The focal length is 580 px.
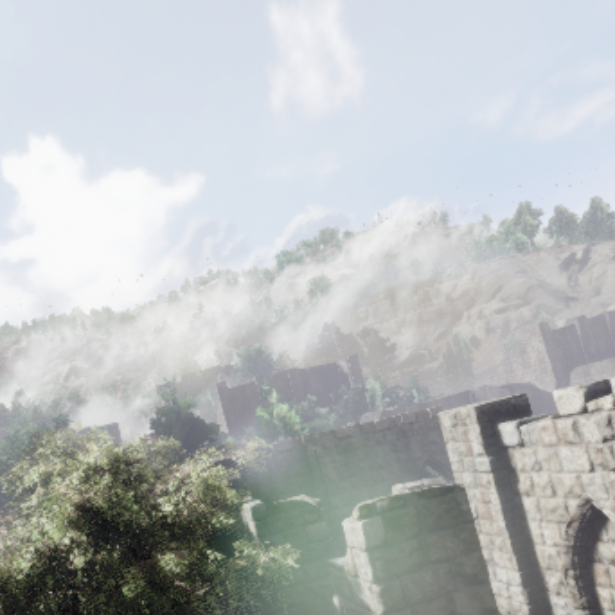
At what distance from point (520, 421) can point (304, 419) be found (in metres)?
53.2

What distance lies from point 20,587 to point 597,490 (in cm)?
905

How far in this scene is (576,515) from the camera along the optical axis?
10.4 meters

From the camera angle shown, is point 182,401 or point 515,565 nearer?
point 515,565

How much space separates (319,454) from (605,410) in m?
12.5

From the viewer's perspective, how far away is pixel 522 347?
208 feet

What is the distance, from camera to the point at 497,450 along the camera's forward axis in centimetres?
1194

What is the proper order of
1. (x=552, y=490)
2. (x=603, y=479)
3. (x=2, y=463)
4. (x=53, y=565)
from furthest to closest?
(x=2, y=463) > (x=552, y=490) > (x=603, y=479) > (x=53, y=565)

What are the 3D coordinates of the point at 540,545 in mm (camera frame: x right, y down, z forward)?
(4429, 4725, 11241)

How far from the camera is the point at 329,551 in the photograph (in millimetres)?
10214

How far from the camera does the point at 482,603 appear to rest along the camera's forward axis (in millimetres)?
5991

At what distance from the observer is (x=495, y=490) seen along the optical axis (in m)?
11.7

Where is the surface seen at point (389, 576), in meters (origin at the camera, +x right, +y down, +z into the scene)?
(0.83, 2.81, 5.72)

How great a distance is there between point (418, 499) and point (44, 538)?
4.33 metres

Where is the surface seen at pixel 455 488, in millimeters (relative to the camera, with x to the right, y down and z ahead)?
(1570, 2023, 6267)

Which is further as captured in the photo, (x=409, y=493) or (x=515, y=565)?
(x=515, y=565)

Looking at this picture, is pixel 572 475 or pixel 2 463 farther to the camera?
pixel 2 463

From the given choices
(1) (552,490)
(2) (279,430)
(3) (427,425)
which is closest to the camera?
(1) (552,490)

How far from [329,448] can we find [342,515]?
245cm

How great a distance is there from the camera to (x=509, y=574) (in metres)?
11.6

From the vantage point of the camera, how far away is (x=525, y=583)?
37.1 ft

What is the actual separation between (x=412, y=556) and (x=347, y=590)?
3.33 ft

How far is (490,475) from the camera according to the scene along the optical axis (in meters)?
11.8
